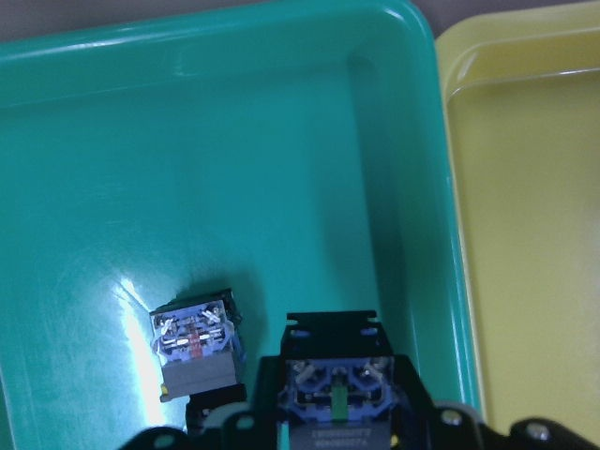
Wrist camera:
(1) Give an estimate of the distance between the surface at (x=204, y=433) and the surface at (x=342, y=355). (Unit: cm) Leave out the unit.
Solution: 4.8
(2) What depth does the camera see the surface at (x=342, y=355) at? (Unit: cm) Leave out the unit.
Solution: 14.1
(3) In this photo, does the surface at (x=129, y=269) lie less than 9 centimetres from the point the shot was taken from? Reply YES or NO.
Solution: NO
